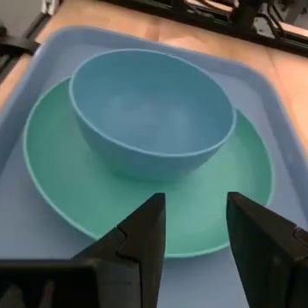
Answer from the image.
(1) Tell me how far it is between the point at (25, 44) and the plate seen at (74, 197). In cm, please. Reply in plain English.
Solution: I get 25.9 centimeters.
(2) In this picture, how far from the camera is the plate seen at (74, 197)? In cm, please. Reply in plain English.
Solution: The depth is 24.2 centimeters.
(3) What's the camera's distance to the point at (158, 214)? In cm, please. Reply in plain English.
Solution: It's about 8.4 centimeters away.
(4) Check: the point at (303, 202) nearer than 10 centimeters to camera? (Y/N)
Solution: N
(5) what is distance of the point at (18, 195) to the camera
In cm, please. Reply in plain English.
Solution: Depth: 24.7 centimeters.
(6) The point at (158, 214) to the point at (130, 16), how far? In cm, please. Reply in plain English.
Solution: About 54.3 centimeters apart.
